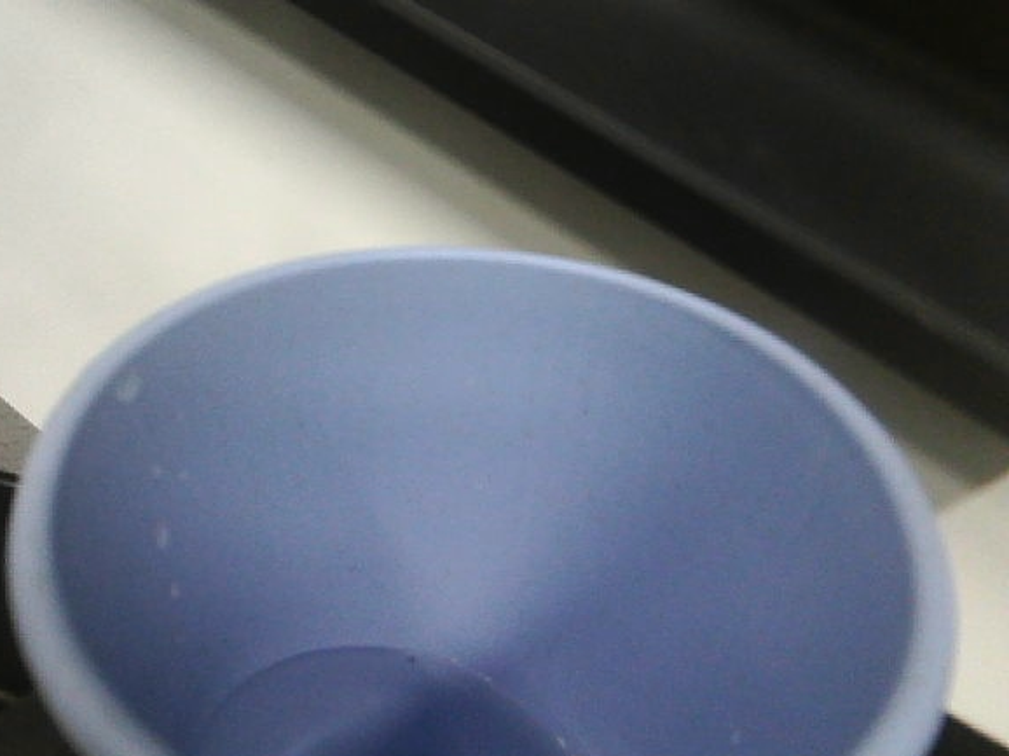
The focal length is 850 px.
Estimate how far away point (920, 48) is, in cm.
32.1
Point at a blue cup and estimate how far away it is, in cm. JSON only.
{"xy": [402, 542], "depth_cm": 12.9}
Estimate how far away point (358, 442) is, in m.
0.125
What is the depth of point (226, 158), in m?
0.487
